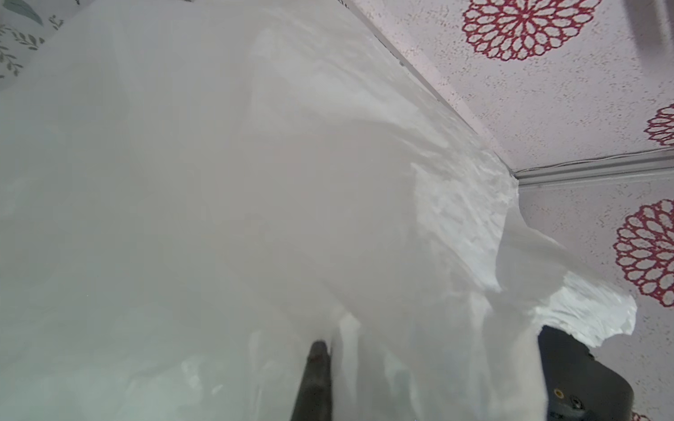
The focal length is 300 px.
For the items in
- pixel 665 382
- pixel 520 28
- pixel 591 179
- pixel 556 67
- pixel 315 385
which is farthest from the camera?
pixel 591 179

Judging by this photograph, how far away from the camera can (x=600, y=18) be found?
0.410 m

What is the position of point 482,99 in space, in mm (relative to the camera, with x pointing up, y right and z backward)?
(217, 299, -602)

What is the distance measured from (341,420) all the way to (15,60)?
1.008ft

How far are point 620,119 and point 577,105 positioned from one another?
0.090 meters

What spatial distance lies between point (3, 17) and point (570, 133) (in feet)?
2.805

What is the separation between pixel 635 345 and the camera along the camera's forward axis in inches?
23.82

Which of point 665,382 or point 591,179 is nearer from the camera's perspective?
point 665,382

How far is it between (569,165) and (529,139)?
0.154m

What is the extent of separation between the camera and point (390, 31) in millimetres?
501

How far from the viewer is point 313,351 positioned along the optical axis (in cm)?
8.9

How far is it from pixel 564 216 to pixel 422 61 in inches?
21.48

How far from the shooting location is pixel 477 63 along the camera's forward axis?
52.3cm

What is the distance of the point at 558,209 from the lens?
773mm

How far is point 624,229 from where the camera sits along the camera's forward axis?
2.184 ft

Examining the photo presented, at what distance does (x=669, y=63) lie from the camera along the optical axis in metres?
0.445

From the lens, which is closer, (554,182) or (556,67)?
(556,67)

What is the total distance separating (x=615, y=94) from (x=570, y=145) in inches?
6.18

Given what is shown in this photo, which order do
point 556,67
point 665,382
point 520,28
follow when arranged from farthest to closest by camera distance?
point 665,382
point 556,67
point 520,28

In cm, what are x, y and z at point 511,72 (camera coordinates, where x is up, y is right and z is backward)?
(23.6, 31.8, -52.5)

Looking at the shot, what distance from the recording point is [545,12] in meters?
0.418

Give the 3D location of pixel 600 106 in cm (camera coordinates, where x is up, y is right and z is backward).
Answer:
(18.6, 49.6, -54.8)

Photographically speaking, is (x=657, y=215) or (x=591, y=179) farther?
(x=591, y=179)
